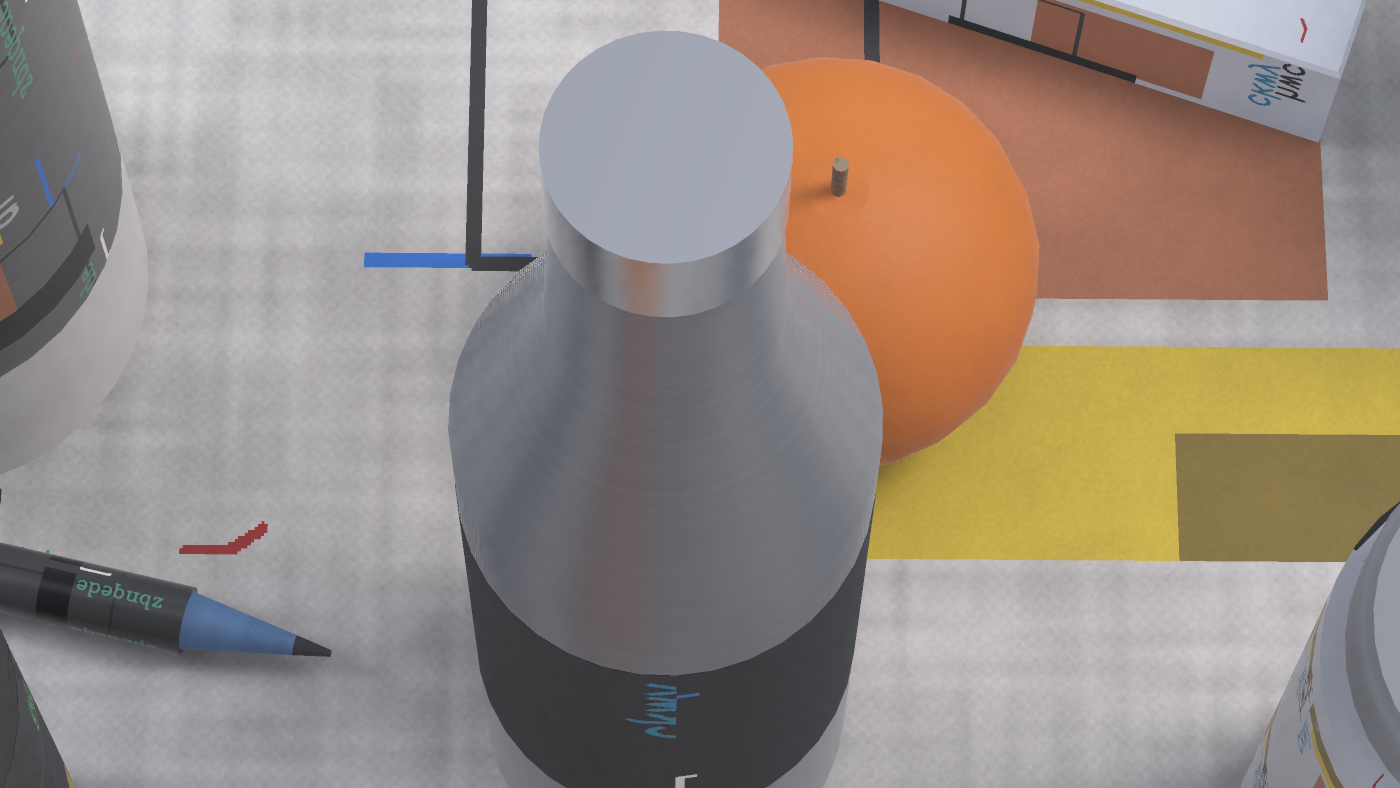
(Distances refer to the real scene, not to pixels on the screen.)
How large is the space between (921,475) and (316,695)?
10.9cm

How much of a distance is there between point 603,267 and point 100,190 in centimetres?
20.2

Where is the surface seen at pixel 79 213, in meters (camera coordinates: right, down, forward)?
(-0.098, -0.029, 0.688)

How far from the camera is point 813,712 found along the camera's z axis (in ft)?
2.182

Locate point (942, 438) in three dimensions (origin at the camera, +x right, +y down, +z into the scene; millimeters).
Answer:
(40, 7, 718)

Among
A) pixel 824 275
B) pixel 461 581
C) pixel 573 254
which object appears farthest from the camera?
pixel 461 581

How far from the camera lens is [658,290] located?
0.516 meters

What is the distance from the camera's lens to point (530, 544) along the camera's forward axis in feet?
1.925

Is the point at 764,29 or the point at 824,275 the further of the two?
the point at 764,29

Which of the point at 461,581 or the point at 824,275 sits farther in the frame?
the point at 461,581

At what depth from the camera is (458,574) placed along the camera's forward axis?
2.419 feet

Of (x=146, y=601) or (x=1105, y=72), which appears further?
(x=1105, y=72)

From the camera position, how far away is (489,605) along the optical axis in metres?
0.626

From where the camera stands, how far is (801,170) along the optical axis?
69.5cm

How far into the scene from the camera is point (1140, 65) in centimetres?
76.2

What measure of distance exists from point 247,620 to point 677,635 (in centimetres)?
15.0

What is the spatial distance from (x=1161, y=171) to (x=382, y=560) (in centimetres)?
15.3

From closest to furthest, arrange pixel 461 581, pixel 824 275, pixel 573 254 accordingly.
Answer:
pixel 573 254
pixel 824 275
pixel 461 581

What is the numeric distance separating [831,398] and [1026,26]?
19.9 centimetres

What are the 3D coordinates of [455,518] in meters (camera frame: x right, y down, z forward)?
(-0.042, 0.021, 0.741)

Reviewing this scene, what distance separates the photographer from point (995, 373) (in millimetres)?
711

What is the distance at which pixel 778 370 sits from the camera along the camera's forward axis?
56.2cm

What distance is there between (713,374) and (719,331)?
0.48 inches
